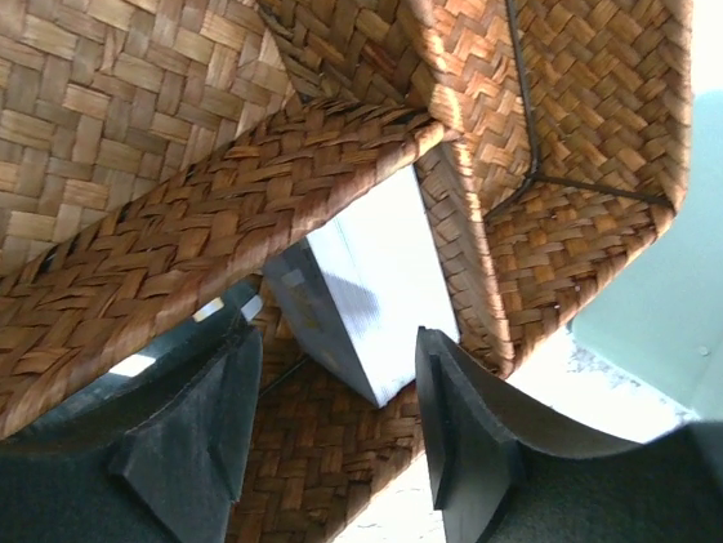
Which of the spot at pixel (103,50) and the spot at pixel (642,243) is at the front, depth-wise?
The spot at pixel (103,50).
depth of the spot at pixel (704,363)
26.3 centimetres.
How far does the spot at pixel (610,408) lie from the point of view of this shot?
43.0 centimetres.
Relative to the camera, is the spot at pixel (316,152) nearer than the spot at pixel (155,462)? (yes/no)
No.
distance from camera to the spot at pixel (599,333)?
31.6 centimetres.
